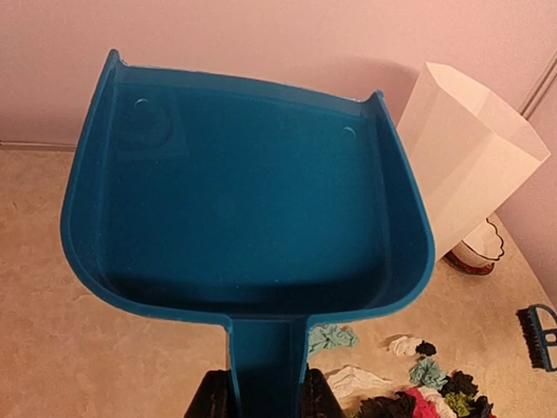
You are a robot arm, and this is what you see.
How far is point x=421, y=229 from where the picture was taken? Measure in cm. Return JSON.
Answer:
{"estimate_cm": 12.4}
Give me the range from the camera to point x=96, y=23. Measure in cm. Return JSON.
Answer:
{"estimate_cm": 42.1}
depth of point x=92, y=381
Measure in cm. Return JSON.
Answer:
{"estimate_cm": 32.3}
